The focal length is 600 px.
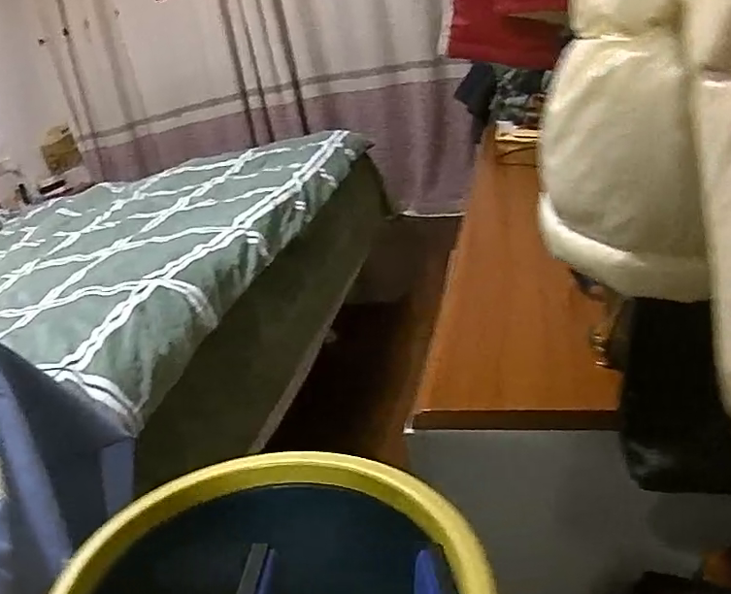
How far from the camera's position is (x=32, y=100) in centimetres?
307.7

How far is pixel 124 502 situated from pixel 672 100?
59.7 cm

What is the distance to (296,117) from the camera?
9.480 ft

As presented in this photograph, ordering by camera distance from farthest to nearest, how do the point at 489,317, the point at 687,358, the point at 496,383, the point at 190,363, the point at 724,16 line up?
1. the point at 190,363
2. the point at 489,317
3. the point at 496,383
4. the point at 687,358
5. the point at 724,16

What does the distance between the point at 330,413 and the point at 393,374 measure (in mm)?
247

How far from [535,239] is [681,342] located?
0.68m

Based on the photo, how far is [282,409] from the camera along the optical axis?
1268 millimetres

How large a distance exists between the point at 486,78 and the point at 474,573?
2038 mm

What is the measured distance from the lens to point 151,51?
113.43 inches

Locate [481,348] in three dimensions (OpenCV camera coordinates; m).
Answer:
(0.131, 0.056, 0.662)

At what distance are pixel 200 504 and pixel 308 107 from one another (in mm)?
2732

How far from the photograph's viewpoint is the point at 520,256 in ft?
2.90

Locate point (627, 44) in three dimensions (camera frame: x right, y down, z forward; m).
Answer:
(0.105, -0.108, 0.213)

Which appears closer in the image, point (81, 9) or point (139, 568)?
point (139, 568)

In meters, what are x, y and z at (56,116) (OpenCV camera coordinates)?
(-1.804, -1.163, 3.131)

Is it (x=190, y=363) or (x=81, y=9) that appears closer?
(x=190, y=363)

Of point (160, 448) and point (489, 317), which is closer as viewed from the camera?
point (489, 317)

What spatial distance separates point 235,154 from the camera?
87.04 inches

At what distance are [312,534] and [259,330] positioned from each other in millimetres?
913

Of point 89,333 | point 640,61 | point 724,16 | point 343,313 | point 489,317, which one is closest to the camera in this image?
point 724,16

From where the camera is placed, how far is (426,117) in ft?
8.96

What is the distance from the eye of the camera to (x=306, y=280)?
1.47 m

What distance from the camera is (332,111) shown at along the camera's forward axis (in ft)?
9.27
